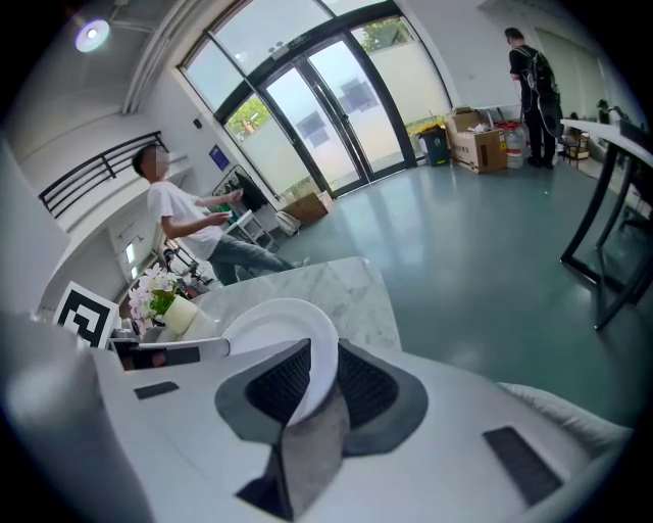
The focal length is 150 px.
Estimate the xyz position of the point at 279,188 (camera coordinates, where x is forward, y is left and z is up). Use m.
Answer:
(2.764, 0.925, 1.502)

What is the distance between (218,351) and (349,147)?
9.227ft

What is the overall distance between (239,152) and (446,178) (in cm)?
329.0

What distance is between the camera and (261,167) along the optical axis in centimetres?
249.2

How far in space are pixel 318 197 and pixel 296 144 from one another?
103.5 cm

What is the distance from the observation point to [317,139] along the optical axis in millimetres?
2081

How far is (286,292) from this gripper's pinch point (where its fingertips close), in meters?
0.120

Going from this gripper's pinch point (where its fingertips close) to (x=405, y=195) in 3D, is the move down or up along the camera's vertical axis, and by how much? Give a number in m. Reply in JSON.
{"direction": "up", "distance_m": 0.896}

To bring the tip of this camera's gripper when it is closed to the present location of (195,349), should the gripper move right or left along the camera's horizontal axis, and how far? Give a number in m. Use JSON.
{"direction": "left", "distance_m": 0.128}

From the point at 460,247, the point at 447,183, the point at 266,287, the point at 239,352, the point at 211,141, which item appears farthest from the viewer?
the point at 211,141

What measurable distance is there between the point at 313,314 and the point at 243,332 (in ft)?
0.378

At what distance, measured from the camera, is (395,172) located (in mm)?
2222

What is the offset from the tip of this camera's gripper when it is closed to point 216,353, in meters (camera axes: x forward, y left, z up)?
(0.030, 0.115, -0.045)

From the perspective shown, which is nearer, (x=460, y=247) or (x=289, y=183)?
(x=460, y=247)

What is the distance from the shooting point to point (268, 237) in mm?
2353

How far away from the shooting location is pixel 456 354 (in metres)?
0.541

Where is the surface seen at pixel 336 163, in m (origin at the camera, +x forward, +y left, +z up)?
(2.317, -0.163, 1.702)

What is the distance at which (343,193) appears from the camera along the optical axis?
262.8 cm

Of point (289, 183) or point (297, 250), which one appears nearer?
point (297, 250)

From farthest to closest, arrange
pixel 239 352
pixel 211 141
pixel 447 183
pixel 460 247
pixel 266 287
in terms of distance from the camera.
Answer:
pixel 211 141 > pixel 447 183 > pixel 460 247 > pixel 266 287 > pixel 239 352

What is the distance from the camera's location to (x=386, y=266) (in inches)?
45.16

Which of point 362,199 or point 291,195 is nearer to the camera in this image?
point 362,199

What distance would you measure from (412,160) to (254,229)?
2736 mm

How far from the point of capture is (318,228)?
87.34 inches

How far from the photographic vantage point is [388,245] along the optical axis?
1.279 meters

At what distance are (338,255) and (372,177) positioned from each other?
174.3cm

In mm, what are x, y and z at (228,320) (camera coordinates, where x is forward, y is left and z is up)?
(244, 178, -99)
